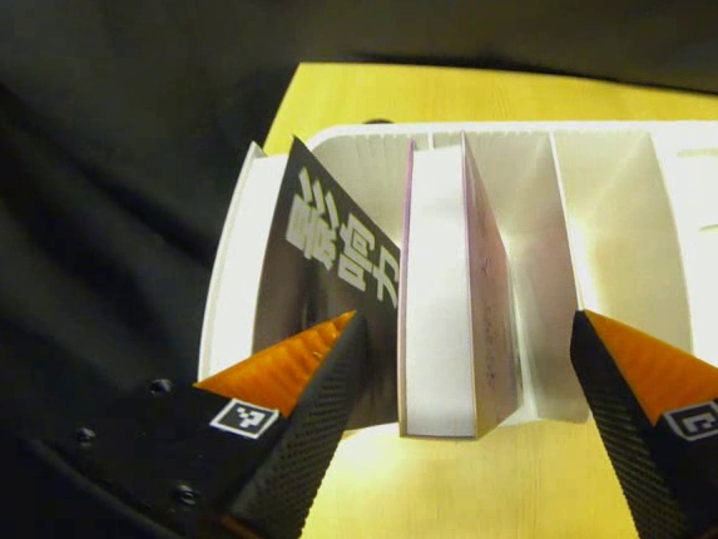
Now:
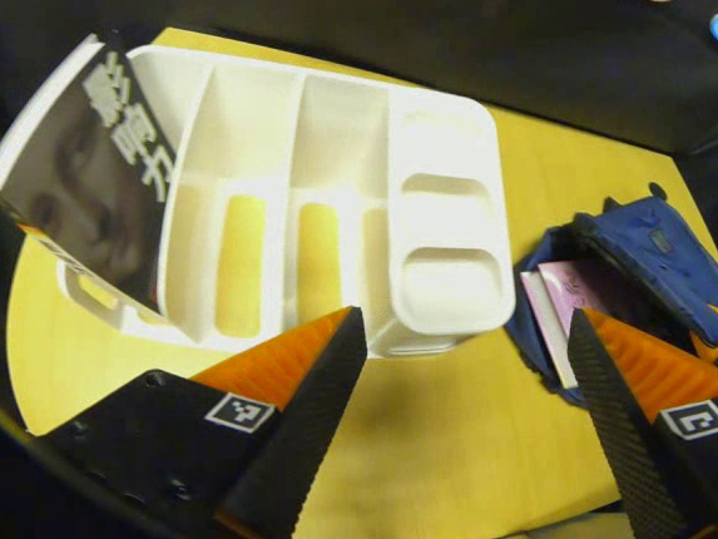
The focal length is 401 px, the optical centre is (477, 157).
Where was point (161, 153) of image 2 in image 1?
[384, 256]
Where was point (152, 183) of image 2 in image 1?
[385, 294]
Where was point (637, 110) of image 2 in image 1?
out of view
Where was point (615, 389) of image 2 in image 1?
on the gripper
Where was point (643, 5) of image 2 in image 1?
out of view
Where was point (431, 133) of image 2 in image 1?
[701, 175]
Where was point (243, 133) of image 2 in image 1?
hidden
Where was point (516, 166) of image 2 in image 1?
hidden
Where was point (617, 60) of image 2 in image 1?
out of view
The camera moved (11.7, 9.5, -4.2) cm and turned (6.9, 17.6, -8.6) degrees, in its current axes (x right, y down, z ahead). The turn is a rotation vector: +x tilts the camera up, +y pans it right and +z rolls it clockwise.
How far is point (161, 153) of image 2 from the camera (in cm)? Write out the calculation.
In image 1: (384, 256)
Lens distortion: too large to triangulate
Depth ≈ 26.8 cm
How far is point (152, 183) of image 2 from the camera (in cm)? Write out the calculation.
In image 1: (385, 294)
Lens distortion: too large to triangulate
Depth ≈ 25.1 cm
